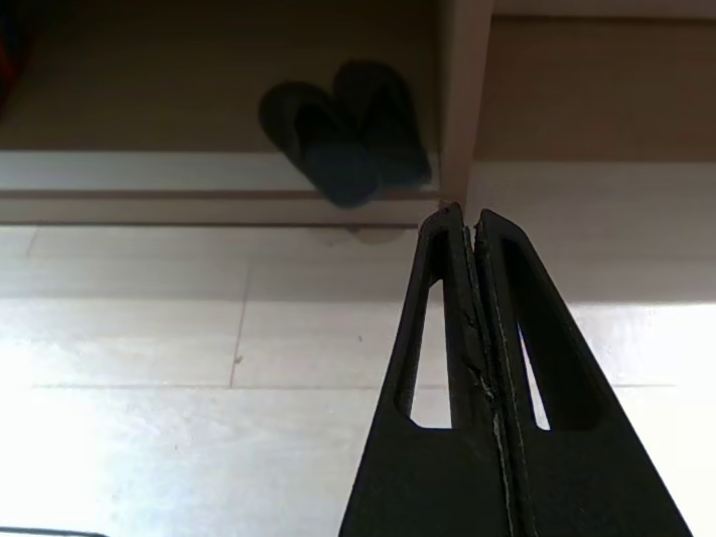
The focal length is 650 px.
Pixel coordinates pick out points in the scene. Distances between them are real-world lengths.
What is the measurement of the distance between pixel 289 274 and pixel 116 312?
9.00 inches

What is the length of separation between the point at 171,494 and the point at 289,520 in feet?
0.444

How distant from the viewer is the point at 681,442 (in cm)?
74.7

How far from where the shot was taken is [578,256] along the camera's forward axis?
2.980 feet

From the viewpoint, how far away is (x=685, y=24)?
120.5 cm

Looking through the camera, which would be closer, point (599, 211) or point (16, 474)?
point (16, 474)

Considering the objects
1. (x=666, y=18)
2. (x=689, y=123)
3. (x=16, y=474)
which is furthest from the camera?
(x=666, y=18)

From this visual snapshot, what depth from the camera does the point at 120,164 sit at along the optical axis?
3.072 feet

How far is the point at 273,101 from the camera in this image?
984 mm

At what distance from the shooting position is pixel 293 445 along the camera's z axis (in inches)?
30.39

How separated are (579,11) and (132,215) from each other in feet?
2.963

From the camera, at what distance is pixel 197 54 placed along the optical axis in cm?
107.1

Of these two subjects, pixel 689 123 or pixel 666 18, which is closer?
pixel 689 123

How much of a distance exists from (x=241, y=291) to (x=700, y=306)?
628 mm

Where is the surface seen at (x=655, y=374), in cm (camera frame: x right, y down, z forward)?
(37.9, 13.5, 80.1)

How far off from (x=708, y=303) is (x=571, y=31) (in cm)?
61.1

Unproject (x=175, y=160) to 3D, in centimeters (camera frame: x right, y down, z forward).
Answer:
(-25.5, -15.2, 93.8)

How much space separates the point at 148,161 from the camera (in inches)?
36.99

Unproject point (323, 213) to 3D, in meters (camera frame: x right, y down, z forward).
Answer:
(-0.048, -0.079, 0.931)

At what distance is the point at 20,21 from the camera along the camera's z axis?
1084 mm

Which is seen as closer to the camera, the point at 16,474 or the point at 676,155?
the point at 16,474

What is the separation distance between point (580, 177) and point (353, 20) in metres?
0.472

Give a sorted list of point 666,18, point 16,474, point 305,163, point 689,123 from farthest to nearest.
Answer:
point 666,18
point 689,123
point 305,163
point 16,474
